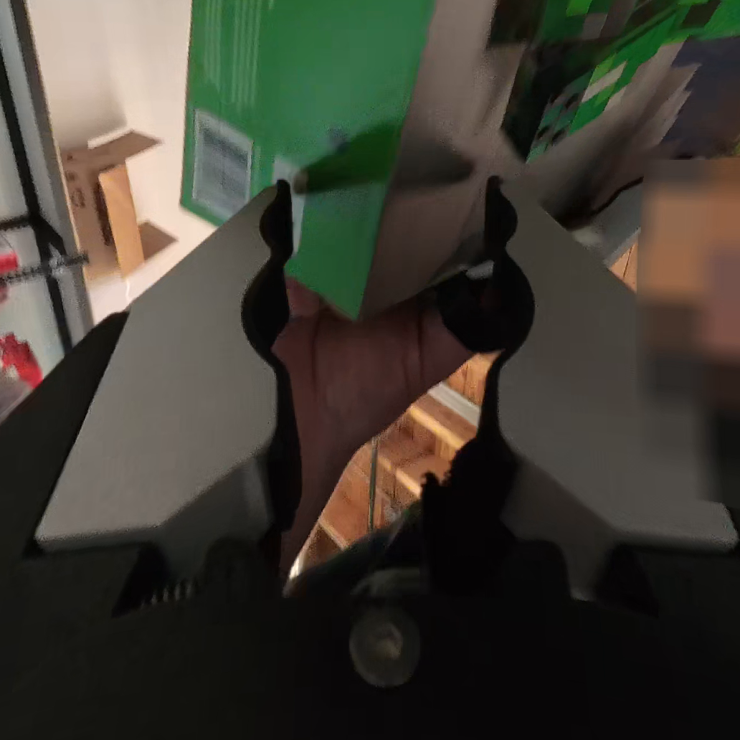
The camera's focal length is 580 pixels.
How far off is the spot at pixel x=150, y=222 from whoever took this picture? Reply in plain English.
=> About 3511 mm.
Let me know the depth of the spot at pixel x=148, y=215. Reply in plain English.
=> I'd say 3484 mm.
How far are the spot at pixel x=150, y=222 and the spot at pixel x=148, y=215 from each other? Reply in plain English.
=> approx 48 mm
is the spot at pixel x=279, y=168 more distant from the lens than the spot at pixel x=563, y=422
=> yes
i need the depth for the spot at pixel x=562, y=148
Reply in plain English.
=> Maybe 159 mm.
